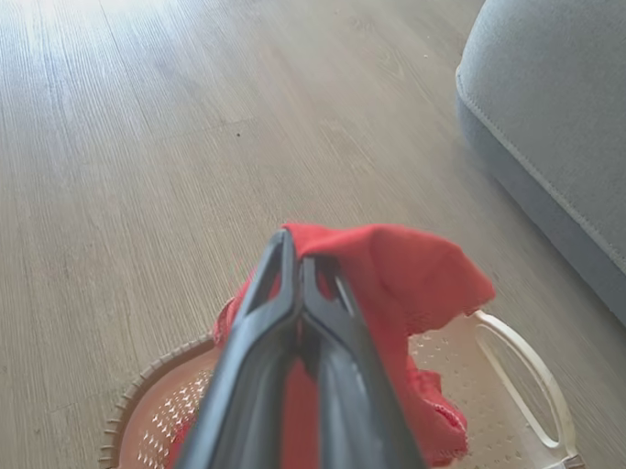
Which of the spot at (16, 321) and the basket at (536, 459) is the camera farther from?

The spot at (16, 321).

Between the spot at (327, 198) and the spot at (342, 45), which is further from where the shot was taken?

The spot at (342, 45).

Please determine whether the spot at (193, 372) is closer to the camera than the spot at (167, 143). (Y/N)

Y.

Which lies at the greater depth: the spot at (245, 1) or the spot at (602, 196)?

The spot at (245, 1).

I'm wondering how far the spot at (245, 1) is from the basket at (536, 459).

85.7 cm.

